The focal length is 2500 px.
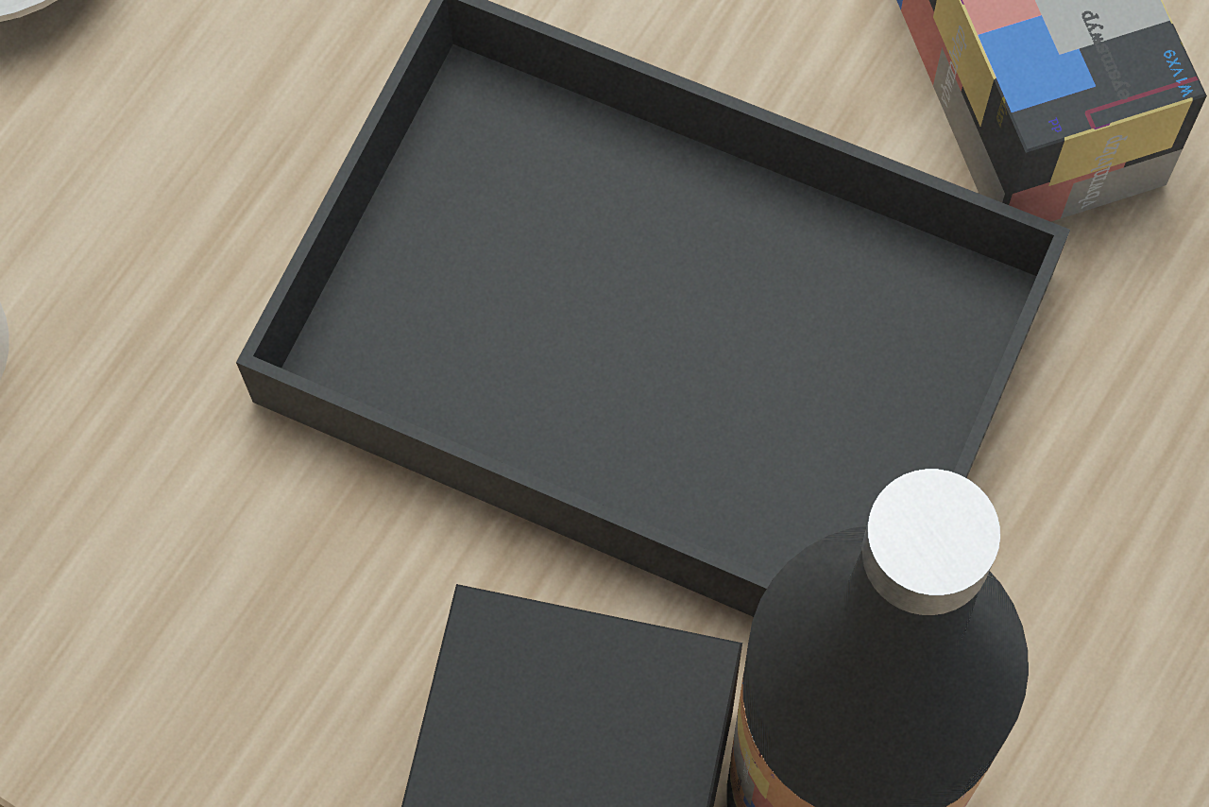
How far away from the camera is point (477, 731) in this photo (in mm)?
763

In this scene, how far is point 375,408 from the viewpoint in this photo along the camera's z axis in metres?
0.859

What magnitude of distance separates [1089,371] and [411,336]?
0.807 feet

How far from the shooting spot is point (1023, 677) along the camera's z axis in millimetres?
670

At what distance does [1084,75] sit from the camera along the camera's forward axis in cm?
86.2

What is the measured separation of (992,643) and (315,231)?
0.336 meters

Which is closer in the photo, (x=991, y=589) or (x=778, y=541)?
(x=991, y=589)

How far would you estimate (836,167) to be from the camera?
90.3 cm

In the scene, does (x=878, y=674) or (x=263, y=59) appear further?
(x=263, y=59)

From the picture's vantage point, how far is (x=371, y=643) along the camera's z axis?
87.1 cm

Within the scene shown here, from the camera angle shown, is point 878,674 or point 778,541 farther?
point 778,541

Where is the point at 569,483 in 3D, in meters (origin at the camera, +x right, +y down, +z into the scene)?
(-0.013, 0.028, 0.887)

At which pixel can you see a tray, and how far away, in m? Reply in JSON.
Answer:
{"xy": [641, 304], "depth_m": 0.911}

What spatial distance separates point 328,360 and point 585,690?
19.7 cm

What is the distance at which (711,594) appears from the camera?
34.26 inches

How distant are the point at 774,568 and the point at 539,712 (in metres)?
0.141

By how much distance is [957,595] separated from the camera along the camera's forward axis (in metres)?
0.567

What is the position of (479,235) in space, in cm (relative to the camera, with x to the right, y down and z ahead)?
(-4.6, -6.2, 92.1)
